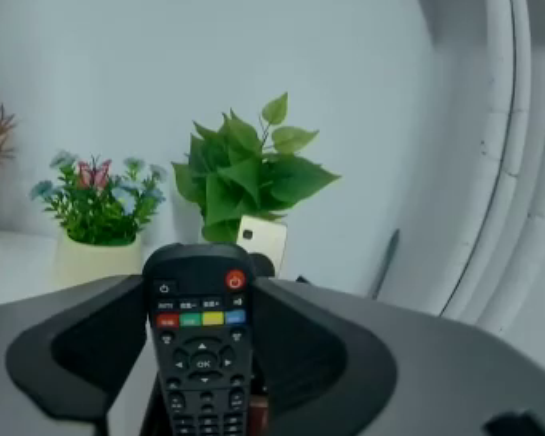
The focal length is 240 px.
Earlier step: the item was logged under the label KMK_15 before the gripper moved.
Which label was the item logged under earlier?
The item was logged under the label KMK_15.

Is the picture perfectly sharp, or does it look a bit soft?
A bit soft

Give me the depth of the remote control at [202, 371]. (Unit: centimetres)
9.8 cm

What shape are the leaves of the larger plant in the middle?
They are broad and roughly heart-shaped, with pointed tips.

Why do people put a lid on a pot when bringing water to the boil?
The lid keeps the heat in, so the water boils sooner.

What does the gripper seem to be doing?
It seems to be holding or picking up a remote control.

